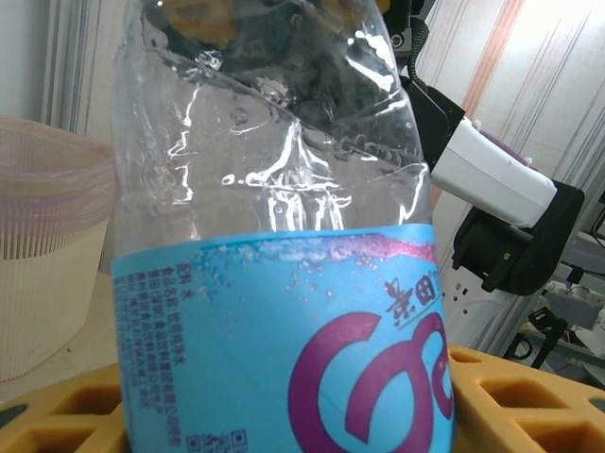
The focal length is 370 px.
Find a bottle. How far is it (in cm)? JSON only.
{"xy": [278, 293], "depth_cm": 5.2}
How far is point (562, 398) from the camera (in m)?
0.06
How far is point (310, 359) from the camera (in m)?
0.05
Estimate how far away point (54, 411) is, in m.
0.06
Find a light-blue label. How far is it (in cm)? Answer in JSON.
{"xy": [282, 342], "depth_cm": 5.1}
